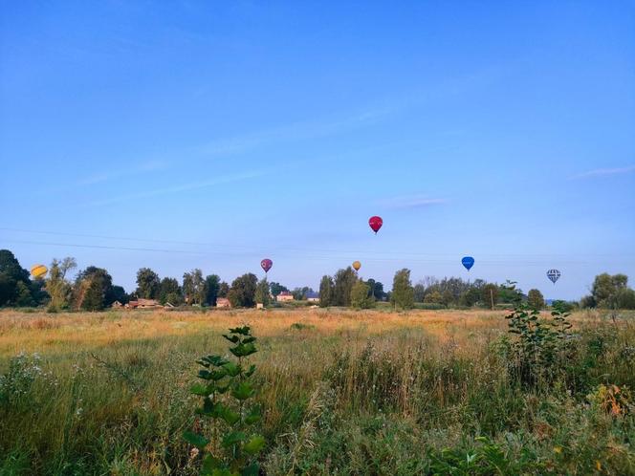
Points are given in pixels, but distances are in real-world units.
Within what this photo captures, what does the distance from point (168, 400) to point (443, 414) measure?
9.57ft

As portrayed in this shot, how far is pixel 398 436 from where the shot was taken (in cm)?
369

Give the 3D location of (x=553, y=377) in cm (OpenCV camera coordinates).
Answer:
(323, 191, 586)

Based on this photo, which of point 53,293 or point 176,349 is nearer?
point 176,349

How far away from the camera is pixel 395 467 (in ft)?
10.2

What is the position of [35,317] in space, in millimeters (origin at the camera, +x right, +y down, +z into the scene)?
(-17371, 4925, 26375)

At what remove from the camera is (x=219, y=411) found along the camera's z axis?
2322mm

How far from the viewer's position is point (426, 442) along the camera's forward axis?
3.54m

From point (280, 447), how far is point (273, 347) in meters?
6.78

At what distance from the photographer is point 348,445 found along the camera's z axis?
3525 mm

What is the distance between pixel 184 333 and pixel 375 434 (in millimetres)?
13462

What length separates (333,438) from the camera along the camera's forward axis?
3.67 metres

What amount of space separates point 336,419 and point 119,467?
2.13 m

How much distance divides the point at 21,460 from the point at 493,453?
10.7 feet

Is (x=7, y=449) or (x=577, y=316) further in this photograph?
(x=577, y=316)

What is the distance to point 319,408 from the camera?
431 cm

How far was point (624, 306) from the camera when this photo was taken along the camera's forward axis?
43.2 meters

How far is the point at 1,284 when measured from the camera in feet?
206

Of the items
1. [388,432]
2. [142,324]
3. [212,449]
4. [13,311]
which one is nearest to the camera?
[212,449]

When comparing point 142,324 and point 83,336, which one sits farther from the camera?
point 142,324

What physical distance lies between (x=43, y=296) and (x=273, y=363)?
89387mm

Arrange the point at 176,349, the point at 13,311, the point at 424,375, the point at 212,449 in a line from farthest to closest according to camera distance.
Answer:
1. the point at 13,311
2. the point at 176,349
3. the point at 424,375
4. the point at 212,449

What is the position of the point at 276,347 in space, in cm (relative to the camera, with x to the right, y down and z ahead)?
(-98, 265, 1034)
